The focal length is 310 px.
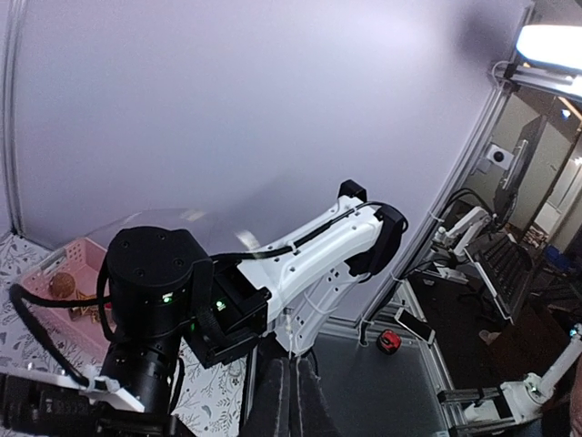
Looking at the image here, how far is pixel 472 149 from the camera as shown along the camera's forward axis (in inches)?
21.81

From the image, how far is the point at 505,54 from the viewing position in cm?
47.1

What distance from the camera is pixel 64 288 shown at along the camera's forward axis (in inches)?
21.25

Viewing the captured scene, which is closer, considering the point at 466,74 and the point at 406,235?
the point at 466,74

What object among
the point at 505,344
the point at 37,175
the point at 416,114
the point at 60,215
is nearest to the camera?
the point at 416,114

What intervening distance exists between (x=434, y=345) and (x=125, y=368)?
92.1cm

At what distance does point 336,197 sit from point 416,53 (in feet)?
1.087

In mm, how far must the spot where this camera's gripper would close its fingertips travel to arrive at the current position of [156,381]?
142

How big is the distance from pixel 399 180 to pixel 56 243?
886 millimetres

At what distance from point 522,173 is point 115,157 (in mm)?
802

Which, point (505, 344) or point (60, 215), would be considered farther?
point (505, 344)

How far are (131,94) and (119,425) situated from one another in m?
0.566

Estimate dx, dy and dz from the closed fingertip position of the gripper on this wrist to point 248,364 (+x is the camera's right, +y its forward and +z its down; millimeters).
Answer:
(-85, 515, 269)

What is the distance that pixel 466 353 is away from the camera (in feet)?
6.725

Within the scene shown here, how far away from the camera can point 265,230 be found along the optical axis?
675 millimetres

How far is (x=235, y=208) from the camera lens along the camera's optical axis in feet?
2.124

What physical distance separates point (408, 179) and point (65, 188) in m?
0.791

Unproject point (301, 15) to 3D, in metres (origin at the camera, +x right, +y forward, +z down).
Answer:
(0.023, 0.465, -0.345)

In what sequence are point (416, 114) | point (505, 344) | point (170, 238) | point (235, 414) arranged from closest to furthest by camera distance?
point (170, 238), point (235, 414), point (416, 114), point (505, 344)

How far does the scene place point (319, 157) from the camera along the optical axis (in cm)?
59.6

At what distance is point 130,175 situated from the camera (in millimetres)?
604

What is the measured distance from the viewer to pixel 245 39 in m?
0.484

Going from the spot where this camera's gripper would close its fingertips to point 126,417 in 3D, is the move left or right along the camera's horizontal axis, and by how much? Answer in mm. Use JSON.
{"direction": "left", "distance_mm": 97}

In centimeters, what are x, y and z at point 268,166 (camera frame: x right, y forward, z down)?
(-3.8, 60.4, -9.5)

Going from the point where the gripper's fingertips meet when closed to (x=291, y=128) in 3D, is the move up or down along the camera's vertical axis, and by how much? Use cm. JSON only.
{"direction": "up", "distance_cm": 21.2}

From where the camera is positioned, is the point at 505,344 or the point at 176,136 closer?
the point at 176,136

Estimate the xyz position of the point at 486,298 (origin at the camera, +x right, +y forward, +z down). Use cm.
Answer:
(207.5, 272.6, 87.8)
